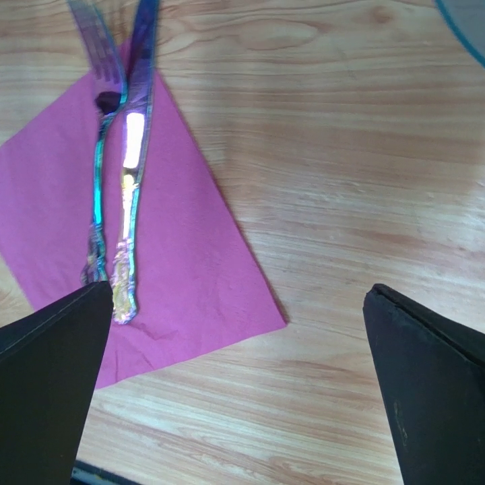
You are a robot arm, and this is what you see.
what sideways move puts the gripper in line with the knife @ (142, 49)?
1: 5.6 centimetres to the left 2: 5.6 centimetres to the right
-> 1
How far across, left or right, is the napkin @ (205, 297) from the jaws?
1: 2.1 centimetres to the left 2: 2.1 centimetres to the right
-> 1
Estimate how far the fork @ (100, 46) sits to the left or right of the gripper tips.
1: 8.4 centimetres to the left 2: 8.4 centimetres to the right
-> 1
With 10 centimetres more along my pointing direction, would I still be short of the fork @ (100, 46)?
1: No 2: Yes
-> 2
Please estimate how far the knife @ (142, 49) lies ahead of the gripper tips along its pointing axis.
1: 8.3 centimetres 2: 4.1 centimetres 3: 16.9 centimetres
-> 3
